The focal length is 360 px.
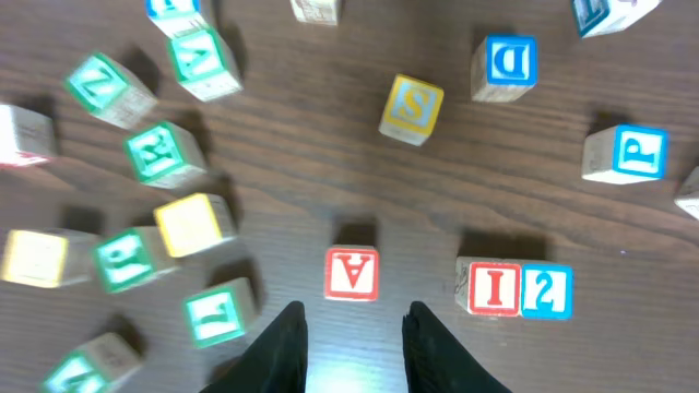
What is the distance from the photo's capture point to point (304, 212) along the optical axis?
0.775 ft

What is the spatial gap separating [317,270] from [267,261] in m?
0.034

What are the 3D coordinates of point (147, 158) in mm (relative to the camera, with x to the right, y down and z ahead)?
(-121, -23, 209)

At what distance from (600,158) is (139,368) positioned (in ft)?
1.068

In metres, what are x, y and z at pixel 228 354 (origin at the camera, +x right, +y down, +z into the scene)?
(-0.081, 0.103, 0.231)

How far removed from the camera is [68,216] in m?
0.237

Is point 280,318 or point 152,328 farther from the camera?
point 152,328

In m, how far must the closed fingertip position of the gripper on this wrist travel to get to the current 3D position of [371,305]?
0.143

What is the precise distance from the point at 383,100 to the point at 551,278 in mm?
151

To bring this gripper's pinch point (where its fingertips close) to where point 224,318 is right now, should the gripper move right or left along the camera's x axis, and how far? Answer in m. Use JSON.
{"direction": "left", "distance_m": 0.072}

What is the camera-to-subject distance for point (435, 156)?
0.238 meters

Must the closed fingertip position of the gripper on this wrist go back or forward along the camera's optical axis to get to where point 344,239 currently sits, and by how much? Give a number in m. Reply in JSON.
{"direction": "forward", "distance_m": 0.140}

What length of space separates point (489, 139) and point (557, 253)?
3.47 inches

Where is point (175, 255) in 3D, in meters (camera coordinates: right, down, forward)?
(-0.103, 0.034, 0.205)

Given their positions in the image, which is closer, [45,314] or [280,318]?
[280,318]

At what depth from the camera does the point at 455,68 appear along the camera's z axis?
242 mm

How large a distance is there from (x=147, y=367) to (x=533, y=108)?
0.310 m

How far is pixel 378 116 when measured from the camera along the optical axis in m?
0.240

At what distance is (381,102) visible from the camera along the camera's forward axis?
0.240 meters

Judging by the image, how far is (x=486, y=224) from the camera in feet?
0.771

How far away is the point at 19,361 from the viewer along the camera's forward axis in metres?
0.232

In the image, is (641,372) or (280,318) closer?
(280,318)

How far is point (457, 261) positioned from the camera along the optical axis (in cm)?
23.0

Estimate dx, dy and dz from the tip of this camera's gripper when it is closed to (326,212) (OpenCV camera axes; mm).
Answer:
(-16, -23, 141)

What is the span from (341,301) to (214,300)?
0.257 feet
